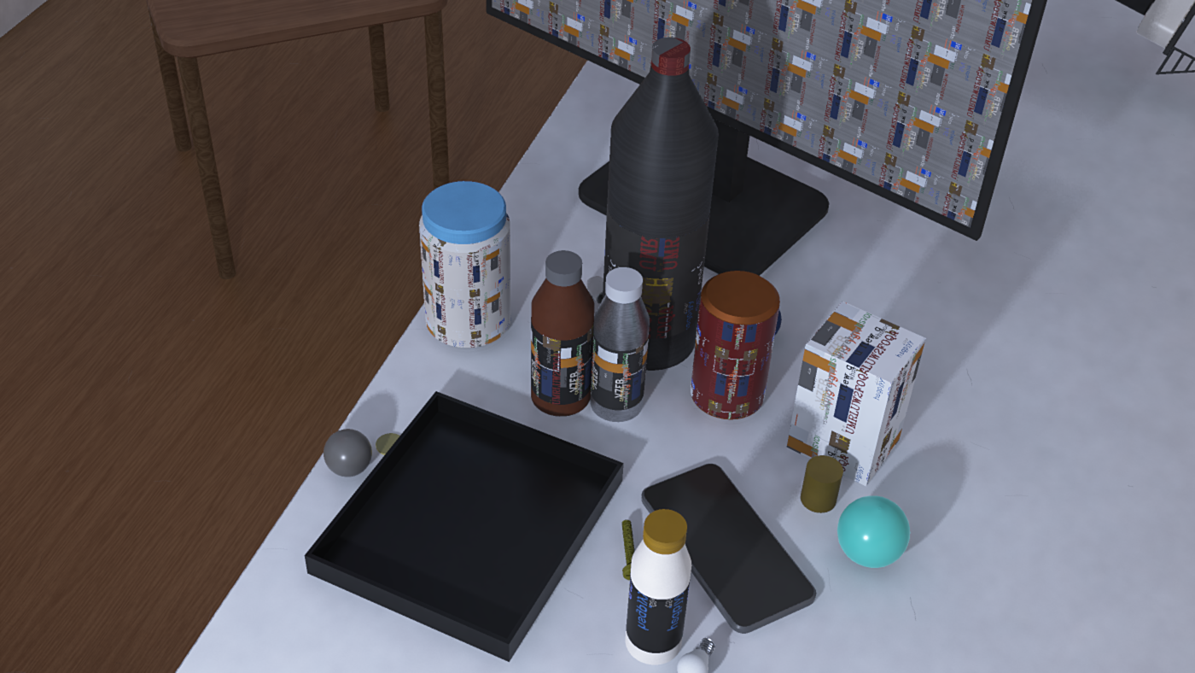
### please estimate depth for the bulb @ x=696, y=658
~41.8 inches

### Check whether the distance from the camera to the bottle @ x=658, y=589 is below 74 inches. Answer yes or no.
yes

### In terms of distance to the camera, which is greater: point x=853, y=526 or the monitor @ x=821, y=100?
the monitor @ x=821, y=100

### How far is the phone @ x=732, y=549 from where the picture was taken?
~45.4 inches

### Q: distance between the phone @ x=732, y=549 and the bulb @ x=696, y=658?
~4.7 inches

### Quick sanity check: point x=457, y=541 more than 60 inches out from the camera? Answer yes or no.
no

